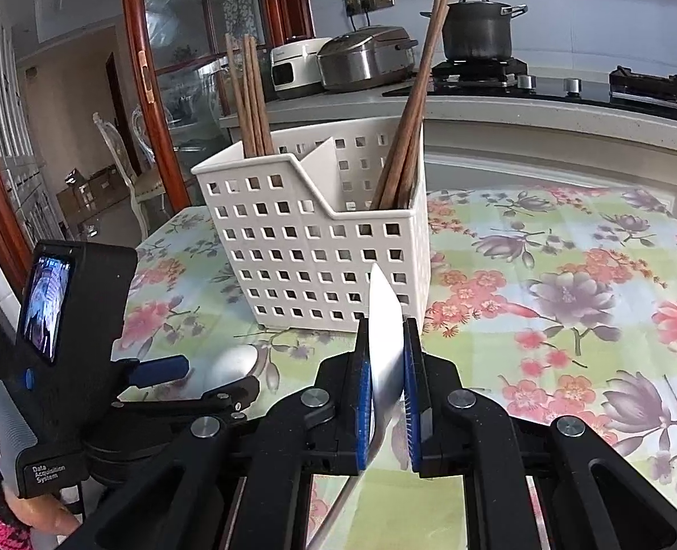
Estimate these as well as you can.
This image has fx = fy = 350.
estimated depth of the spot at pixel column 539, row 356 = 211 mm.
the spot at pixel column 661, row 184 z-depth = 387 mm.
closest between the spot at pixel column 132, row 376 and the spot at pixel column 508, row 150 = The spot at pixel column 132, row 376.
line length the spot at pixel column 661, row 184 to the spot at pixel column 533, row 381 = 502 mm.
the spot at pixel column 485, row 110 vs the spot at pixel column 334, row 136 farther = The spot at pixel column 485, row 110.
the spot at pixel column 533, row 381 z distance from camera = 196 mm.
